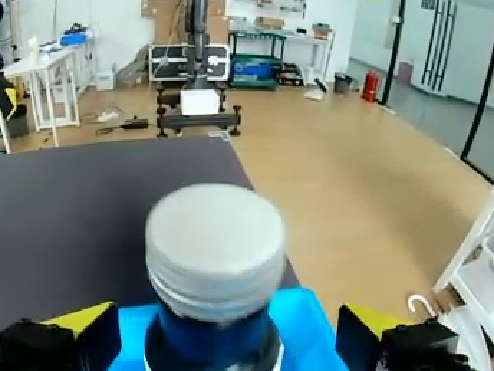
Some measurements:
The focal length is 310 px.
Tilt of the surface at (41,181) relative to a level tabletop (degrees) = 0
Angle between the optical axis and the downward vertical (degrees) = 57
